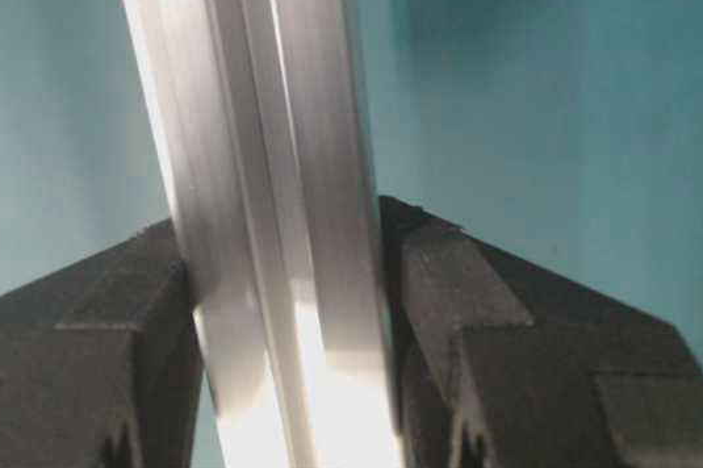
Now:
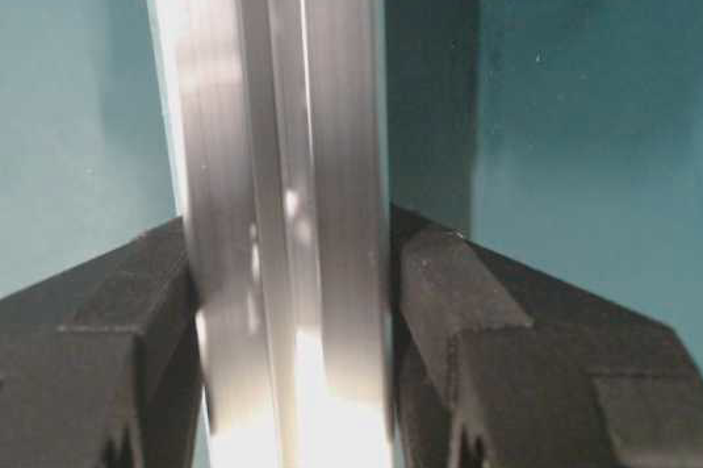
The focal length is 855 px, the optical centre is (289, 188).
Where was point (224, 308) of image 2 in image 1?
moved
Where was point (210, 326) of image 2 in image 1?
moved
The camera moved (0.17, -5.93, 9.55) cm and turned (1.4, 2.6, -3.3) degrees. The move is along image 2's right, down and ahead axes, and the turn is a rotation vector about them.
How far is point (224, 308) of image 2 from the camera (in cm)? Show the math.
Match in image 1: it moved, so can't triangulate
Depth by eye ~ 12.2 cm
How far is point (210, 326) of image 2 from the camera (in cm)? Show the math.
Match in image 1: it moved, so can't triangulate
Depth by eye ~ 12.3 cm
